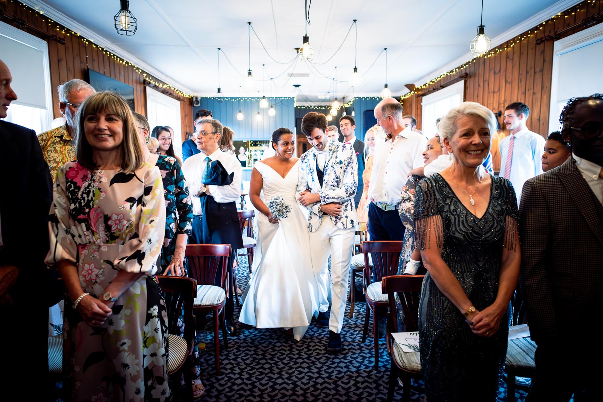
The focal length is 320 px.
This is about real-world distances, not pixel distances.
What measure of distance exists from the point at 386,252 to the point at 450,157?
0.93 metres

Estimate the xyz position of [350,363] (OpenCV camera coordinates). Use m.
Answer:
(0.39, 1.30, 2.58)

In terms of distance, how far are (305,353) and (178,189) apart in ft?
5.60

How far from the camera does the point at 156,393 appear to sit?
1467 millimetres

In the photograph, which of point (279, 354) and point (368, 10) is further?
point (368, 10)

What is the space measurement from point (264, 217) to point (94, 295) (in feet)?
6.05

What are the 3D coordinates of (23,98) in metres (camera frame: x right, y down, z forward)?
(-3.88, -1.44, 4.53)

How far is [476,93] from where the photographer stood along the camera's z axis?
7465 millimetres

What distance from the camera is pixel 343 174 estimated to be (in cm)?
284

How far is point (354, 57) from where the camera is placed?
25.6 feet

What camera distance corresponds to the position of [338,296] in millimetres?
2803

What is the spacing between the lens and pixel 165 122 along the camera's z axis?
33.4ft

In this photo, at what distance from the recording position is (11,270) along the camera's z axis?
1424mm

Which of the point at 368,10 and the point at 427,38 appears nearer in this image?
the point at 368,10

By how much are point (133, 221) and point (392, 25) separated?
597 cm

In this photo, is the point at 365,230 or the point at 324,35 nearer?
the point at 365,230

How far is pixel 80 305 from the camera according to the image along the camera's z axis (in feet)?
4.33

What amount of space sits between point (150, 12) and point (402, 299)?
568cm

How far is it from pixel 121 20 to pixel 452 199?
155 inches

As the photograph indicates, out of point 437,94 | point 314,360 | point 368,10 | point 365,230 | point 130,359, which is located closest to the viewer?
point 130,359

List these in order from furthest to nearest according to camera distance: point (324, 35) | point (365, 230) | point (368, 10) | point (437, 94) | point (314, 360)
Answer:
point (437, 94)
point (324, 35)
point (368, 10)
point (365, 230)
point (314, 360)

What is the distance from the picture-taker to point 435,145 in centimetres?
267

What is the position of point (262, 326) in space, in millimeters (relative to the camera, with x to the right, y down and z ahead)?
(-353, 1124, 2906)
